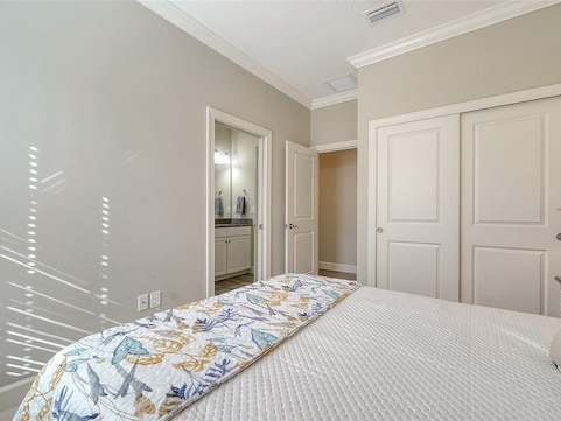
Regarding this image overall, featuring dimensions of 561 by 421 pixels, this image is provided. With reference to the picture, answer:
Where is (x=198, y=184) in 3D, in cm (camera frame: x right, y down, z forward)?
(-71, -23, 251)

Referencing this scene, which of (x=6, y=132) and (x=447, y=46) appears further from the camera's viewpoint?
(x=447, y=46)

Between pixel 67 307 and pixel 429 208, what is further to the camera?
pixel 429 208

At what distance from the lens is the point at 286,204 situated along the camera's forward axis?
135 inches

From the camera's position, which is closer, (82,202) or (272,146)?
(82,202)

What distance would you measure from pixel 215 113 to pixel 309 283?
187 centimetres

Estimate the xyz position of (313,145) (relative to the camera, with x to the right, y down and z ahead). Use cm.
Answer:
(50, -96, 400)

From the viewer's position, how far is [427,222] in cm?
247

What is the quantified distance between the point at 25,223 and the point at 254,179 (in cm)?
330

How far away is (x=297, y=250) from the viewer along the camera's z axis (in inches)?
142

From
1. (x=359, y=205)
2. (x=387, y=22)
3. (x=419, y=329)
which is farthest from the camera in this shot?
(x=359, y=205)

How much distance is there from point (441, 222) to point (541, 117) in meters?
1.08

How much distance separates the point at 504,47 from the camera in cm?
212

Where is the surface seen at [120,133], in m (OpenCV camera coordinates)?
(-1.11, -0.54, 2.02)

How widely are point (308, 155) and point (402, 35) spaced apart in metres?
1.73

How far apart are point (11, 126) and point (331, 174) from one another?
444cm

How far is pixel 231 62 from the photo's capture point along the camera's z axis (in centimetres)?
281

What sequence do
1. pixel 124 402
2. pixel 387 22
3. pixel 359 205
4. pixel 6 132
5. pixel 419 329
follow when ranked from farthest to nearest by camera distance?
pixel 359 205 → pixel 387 22 → pixel 6 132 → pixel 419 329 → pixel 124 402

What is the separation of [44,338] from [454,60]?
3.65 metres

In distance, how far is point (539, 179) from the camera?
199cm

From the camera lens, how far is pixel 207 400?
62 cm

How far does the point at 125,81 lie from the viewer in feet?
6.69

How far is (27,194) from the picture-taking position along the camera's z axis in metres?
1.64
